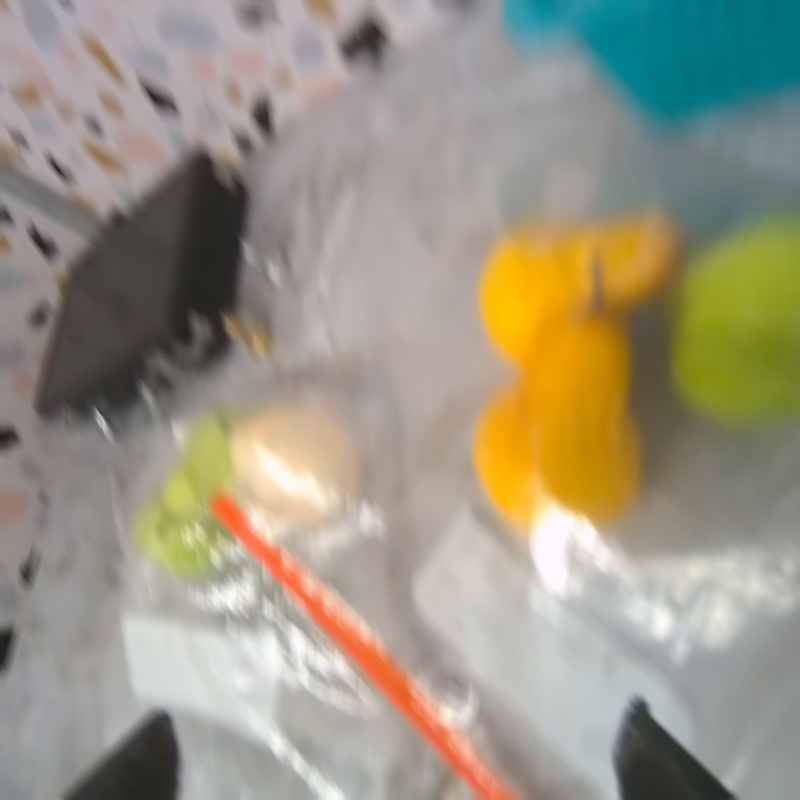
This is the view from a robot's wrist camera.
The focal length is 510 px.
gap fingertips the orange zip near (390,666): 17.6 cm.
